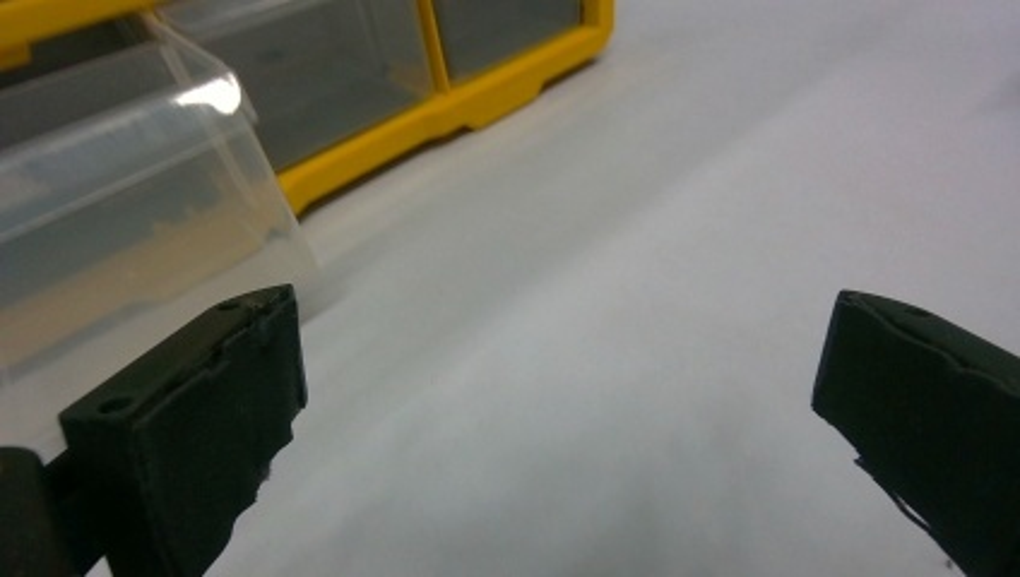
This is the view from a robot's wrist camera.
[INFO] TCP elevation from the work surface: 7.1 centimetres
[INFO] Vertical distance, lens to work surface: 15.2 centimetres
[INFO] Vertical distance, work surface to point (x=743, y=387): 0.0 centimetres
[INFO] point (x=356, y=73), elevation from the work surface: 5.4 centimetres
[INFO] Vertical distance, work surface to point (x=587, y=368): 0.0 centimetres
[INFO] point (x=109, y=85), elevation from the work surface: 9.0 centimetres
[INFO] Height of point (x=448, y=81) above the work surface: 3.1 centimetres
